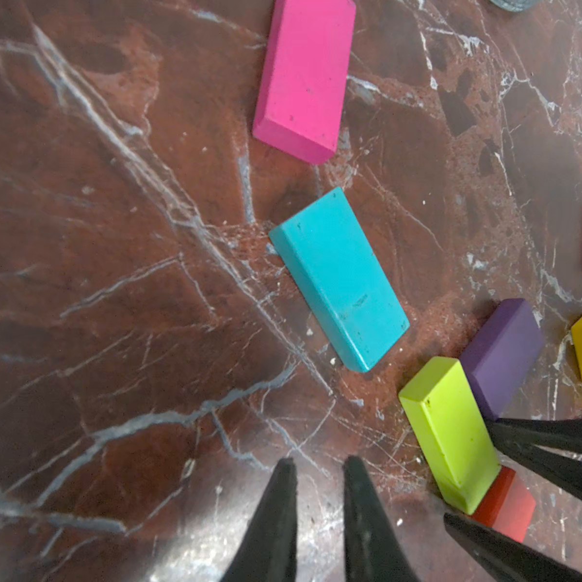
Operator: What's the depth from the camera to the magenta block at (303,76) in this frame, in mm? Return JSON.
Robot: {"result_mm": 115}
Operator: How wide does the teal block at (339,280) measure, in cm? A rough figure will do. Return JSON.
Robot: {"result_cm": 3}
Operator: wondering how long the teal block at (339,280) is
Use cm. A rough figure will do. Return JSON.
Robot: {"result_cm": 6}
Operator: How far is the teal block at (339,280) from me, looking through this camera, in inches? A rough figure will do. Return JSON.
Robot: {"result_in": 5}
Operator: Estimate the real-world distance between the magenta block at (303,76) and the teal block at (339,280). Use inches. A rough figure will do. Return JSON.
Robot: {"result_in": 3}
